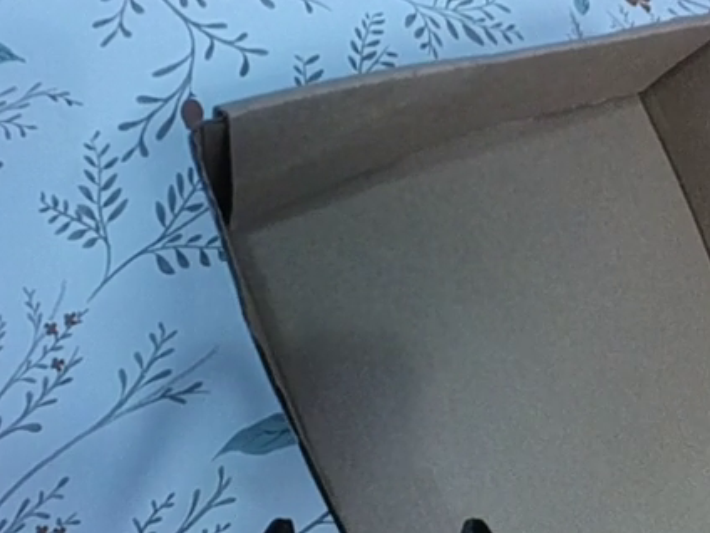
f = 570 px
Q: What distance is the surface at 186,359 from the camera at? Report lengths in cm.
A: 15 cm.
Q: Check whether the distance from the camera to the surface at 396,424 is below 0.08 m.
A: No.
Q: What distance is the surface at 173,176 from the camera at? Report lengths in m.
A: 0.16 m.
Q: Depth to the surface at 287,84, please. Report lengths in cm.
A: 18 cm.
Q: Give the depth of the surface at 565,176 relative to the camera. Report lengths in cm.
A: 20 cm.
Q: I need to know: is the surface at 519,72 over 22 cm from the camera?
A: No.
